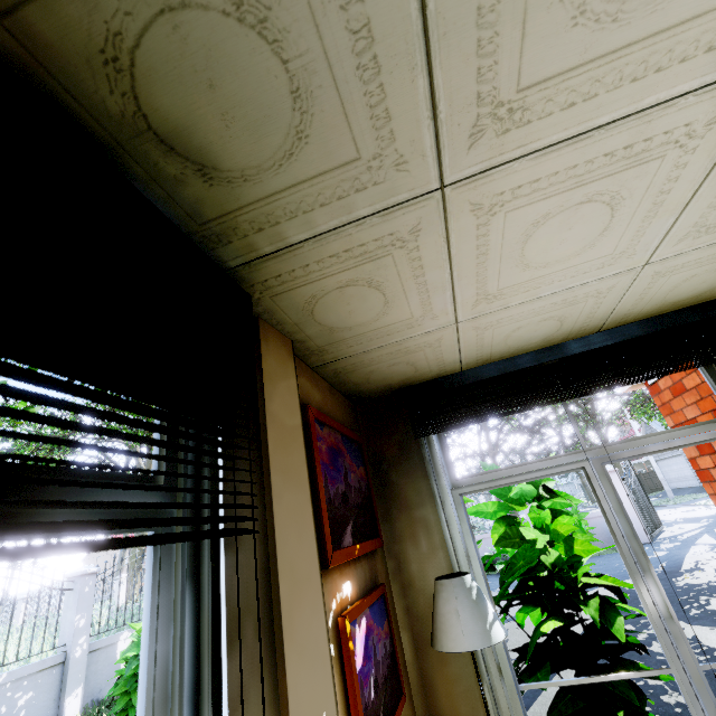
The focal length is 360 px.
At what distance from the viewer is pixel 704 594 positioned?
21.7ft

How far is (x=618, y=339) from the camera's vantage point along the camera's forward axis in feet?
8.38

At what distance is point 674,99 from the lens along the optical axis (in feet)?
3.51

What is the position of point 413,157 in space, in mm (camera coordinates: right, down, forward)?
(166, -604, 1076)

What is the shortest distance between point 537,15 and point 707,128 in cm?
83

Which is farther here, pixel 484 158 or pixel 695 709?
pixel 695 709

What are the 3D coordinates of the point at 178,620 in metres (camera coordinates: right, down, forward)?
(-0.42, 0.62, 0.84)

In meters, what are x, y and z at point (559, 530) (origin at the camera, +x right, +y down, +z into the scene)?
(1.60, 1.37, 2.84)

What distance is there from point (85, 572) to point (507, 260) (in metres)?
9.68

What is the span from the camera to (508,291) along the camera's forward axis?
6.13 ft

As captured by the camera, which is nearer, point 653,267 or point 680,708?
point 653,267

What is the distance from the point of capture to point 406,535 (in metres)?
2.60

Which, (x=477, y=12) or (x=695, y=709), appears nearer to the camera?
(x=477, y=12)

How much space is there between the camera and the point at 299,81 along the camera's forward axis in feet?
2.77

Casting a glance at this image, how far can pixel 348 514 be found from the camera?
1983mm

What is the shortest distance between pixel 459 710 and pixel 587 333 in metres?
2.57

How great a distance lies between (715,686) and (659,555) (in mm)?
8324

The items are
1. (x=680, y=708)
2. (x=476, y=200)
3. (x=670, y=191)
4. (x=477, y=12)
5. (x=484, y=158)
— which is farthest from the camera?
(x=680, y=708)

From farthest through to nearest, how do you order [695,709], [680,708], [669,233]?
[680,708] → [695,709] → [669,233]

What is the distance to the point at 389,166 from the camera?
109cm

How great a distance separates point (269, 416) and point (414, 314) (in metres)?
0.92

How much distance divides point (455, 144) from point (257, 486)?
1296 millimetres

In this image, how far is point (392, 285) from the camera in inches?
64.3
